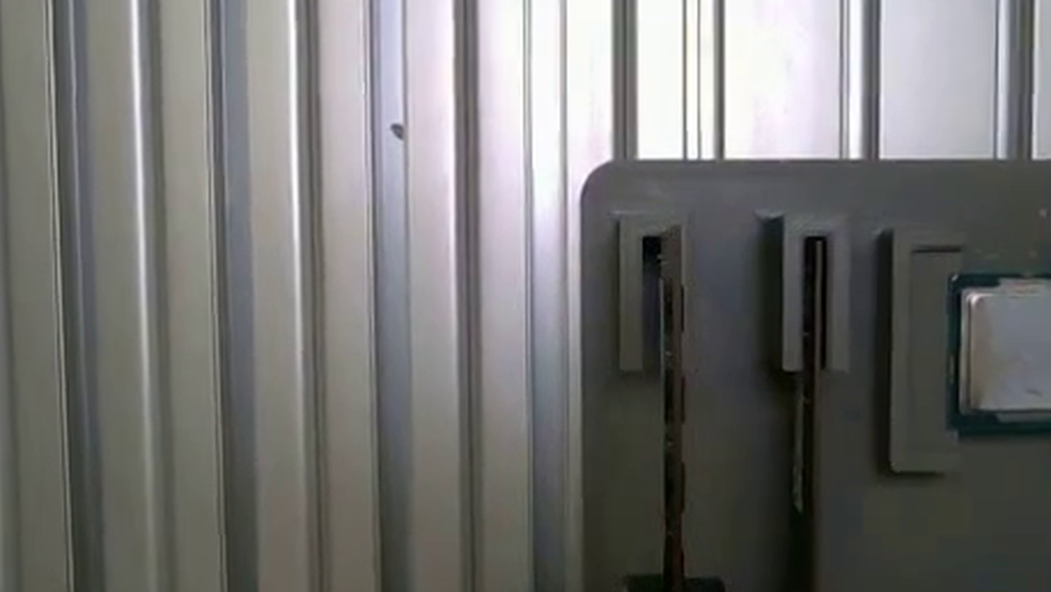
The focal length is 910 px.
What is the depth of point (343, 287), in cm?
22.8
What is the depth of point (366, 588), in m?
0.232
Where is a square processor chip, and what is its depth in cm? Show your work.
Position in the image: (1026, 331)
Edge pixels: (1026, 276), (1026, 430)
Apparent size = 430 - 276 = 154 px
Real size ~ 3.6 cm
Distance = focal length * real size / apparent size = 910 * 3.6 / 154 = 21.3 cm
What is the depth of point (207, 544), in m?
0.231
